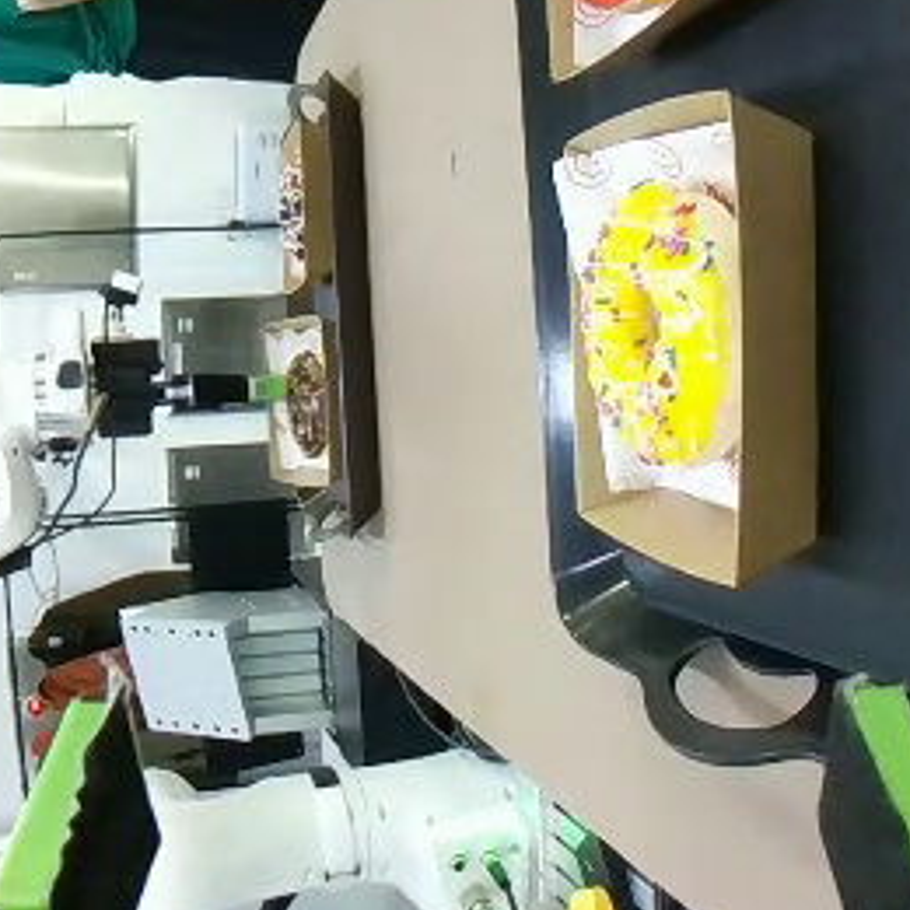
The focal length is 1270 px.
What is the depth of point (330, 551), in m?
1.254
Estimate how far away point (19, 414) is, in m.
1.066
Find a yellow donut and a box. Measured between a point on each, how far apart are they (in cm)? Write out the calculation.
Yellow donut: at (656, 285), depth ≈ 41.1 cm
Box: at (687, 533), depth ≈ 40.3 cm
Difference across the image ≈ 8.1 cm
Depth difference = 41.1 - 40.3 = 0.8 cm
Total distance = sqrt(difference across the image^2 + depth difference^2) = sqrt(8.1^2 + 0.8^2) = 8.1 cm
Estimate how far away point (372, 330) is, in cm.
101.5
